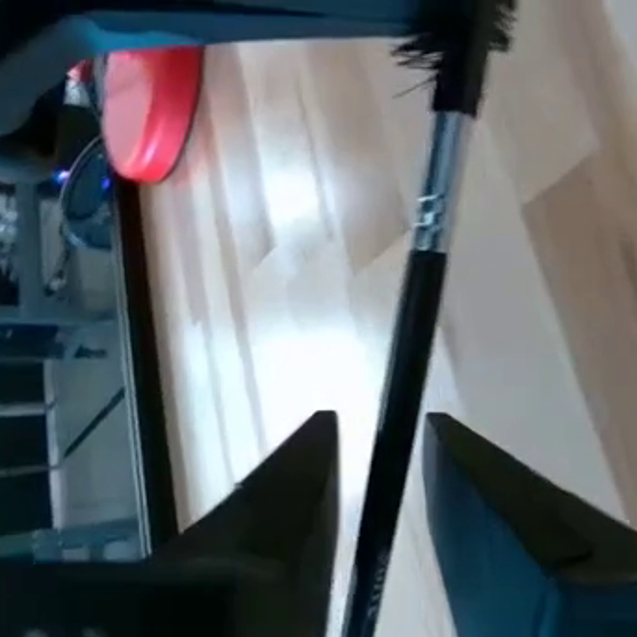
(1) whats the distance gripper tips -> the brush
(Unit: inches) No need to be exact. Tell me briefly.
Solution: The brush is 3 inches away.
